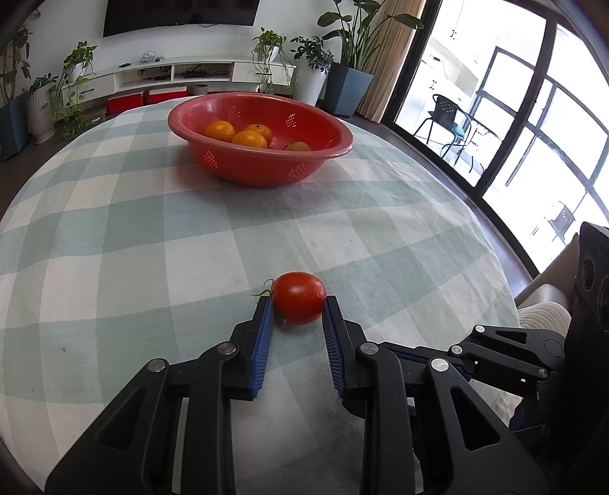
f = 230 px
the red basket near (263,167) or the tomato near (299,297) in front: The tomato.
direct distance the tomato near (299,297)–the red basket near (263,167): 11 cm.
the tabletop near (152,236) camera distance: 15 cm.
